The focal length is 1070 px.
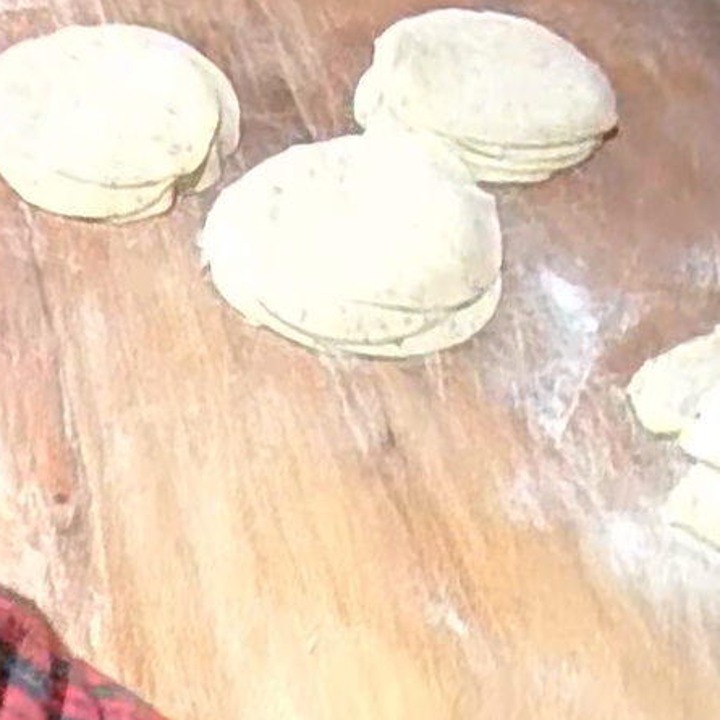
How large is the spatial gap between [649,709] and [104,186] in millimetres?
434

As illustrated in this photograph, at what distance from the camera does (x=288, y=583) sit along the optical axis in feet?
1.704

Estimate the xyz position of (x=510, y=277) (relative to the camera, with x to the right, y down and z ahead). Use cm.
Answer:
(9.1, -5.0, 66.0)

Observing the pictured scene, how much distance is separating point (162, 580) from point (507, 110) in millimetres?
400

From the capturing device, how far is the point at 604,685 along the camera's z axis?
1.644ft

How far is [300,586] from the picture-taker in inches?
20.41

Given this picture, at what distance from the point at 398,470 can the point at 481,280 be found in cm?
13.6

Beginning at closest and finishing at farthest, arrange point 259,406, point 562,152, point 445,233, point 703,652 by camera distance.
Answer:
point 703,652 < point 259,406 < point 445,233 < point 562,152

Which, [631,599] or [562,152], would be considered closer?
[631,599]

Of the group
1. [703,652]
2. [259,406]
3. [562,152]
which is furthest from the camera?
[562,152]

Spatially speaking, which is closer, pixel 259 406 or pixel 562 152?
pixel 259 406

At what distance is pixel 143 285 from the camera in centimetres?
63.7

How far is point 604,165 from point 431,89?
12.8 centimetres

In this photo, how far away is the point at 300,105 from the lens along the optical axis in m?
0.777

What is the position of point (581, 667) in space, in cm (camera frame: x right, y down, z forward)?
(10.4, 14.5, 50.5)

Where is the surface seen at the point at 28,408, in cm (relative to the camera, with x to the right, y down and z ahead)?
(-17.8, 2.6, 57.0)

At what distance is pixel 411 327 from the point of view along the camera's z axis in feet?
2.037

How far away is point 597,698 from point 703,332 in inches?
9.55

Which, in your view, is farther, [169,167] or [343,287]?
[169,167]

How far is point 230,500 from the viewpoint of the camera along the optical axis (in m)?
0.545

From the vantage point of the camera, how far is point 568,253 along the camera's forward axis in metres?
0.680

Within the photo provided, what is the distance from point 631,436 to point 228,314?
238 millimetres

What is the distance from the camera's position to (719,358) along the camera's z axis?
62.2 cm
